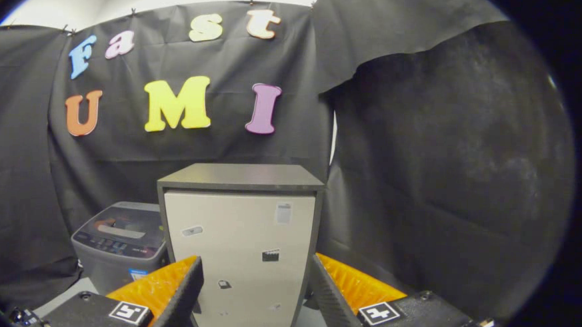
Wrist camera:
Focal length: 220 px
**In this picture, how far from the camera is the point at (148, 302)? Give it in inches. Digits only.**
2.6

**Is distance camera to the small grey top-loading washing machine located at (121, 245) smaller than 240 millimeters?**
no

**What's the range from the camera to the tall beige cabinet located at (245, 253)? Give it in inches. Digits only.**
18.6

